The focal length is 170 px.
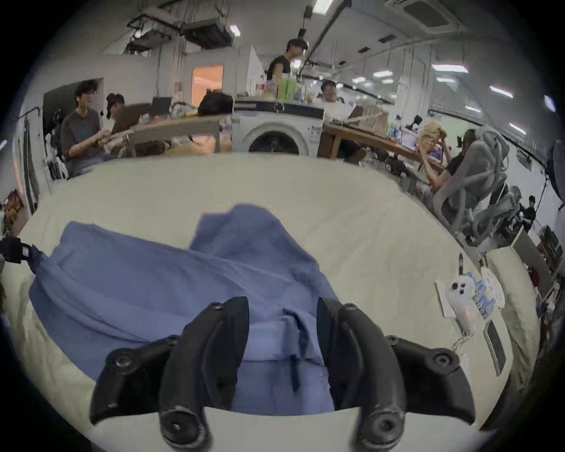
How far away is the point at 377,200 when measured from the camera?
1.590ft

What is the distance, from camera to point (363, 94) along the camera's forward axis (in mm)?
5455

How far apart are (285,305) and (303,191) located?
330 millimetres

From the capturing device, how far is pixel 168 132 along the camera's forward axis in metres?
0.79

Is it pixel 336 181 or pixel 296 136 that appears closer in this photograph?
pixel 336 181

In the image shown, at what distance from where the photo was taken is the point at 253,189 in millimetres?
429

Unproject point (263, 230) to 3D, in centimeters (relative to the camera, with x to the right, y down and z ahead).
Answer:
(-2.8, 0.7, 24.2)

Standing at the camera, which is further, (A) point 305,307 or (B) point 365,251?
(B) point 365,251

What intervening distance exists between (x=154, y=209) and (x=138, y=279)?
0.20 meters

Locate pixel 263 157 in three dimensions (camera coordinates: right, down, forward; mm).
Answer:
(-82, -301, 695)

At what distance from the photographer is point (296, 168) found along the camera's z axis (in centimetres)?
61.5

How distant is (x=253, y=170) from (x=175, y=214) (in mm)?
323

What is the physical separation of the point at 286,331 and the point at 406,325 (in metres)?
0.18

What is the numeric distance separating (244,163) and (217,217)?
0.45m

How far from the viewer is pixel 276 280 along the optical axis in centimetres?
20.6

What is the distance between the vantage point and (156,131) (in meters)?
0.74

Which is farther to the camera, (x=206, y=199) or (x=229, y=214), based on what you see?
(x=206, y=199)

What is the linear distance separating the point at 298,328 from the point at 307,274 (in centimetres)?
7.3

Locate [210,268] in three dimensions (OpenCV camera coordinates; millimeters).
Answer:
(-90, 53, 194)

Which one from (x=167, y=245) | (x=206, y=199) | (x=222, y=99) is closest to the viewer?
(x=167, y=245)

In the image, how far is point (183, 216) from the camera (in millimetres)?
306

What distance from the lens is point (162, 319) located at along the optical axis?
143 millimetres

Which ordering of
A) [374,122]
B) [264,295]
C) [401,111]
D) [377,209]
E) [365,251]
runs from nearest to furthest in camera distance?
1. [264,295]
2. [365,251]
3. [377,209]
4. [374,122]
5. [401,111]
